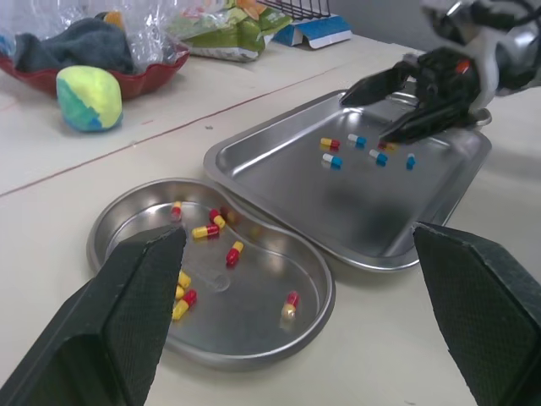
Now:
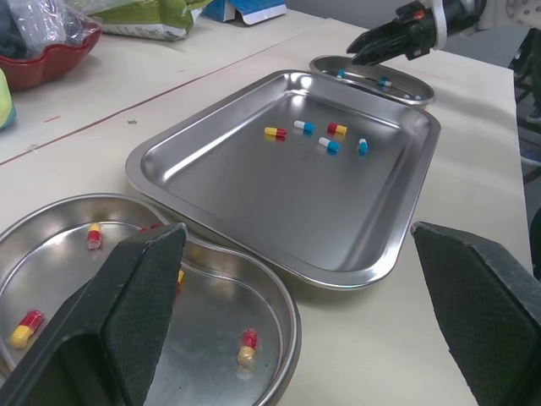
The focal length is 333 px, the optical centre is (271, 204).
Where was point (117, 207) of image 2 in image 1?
[196, 191]
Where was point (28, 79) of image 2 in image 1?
[132, 91]
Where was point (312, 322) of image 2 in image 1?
[347, 296]
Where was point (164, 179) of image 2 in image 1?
[233, 173]
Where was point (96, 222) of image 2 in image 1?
[179, 200]
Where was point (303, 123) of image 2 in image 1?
[356, 137]
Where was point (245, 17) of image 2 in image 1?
[311, 42]
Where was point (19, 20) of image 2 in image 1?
[131, 45]
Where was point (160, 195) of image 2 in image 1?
[230, 185]
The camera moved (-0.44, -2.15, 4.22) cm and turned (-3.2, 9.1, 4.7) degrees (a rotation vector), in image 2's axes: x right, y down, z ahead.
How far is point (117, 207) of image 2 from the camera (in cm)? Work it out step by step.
Match in image 1: (196, 191)
Lens distortion: small
Corrected for the turn = (196, 191) rotated by (3.2, -9.1, -4.7) degrees = (136, 180)
Parallax in y = 180 - 207 = -27 px
Pixels from centre = 180 - 204 = -24 px
Depth = (focal length × move down - pixels from centre × move ahead) / parallax = (333 × (-2.15) - (-24) × 4.22) / (-27) = (-715.95 - (-101.28)) / (-27) = -614.67 / (-27) = 22.8 cm
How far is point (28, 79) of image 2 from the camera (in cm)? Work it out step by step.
Match in image 1: (132, 91)
Lens distortion: too large to triangulate
Estimated depth ≈ 33.0 cm
